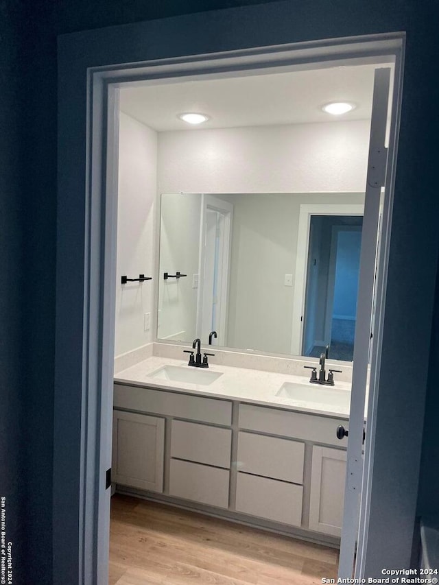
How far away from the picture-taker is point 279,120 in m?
2.49

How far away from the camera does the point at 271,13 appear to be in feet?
2.96

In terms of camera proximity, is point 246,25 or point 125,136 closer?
point 246,25

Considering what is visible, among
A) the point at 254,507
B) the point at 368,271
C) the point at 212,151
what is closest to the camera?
the point at 368,271

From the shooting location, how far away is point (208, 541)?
2.26 metres

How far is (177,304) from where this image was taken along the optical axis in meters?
2.99

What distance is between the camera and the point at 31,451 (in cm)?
119

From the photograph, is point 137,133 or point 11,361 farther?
point 137,133

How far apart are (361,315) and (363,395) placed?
0.20 m

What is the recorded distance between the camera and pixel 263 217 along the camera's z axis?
2719 millimetres

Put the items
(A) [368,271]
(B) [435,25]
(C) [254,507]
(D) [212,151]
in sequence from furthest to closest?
(D) [212,151] → (C) [254,507] → (A) [368,271] → (B) [435,25]

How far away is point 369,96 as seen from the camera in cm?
205

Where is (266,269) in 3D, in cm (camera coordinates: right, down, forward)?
(31, -15, 273)

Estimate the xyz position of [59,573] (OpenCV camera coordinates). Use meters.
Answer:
(-0.45, 0.80, 1.17)

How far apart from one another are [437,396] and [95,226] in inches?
36.1

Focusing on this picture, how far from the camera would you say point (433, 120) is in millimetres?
822

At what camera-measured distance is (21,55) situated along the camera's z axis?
1085 mm

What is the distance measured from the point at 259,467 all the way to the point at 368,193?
1758 millimetres

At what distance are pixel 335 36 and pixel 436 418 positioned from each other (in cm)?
83

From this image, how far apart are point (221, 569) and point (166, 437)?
73 centimetres

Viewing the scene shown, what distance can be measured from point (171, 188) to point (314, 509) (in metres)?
2.19

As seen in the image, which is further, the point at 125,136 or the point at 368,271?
the point at 125,136

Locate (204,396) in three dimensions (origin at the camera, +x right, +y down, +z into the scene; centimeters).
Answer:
(-8, 58, 232)
